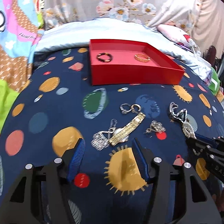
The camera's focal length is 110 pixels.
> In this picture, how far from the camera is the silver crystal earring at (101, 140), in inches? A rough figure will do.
6 inches.
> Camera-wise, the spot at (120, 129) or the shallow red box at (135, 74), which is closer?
The spot at (120, 129).
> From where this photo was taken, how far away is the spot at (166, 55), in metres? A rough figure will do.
0.28 metres.
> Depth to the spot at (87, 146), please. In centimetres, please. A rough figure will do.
14 centimetres.
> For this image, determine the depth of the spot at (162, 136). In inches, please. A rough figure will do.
6 inches.
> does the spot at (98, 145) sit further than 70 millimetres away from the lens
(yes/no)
Yes.
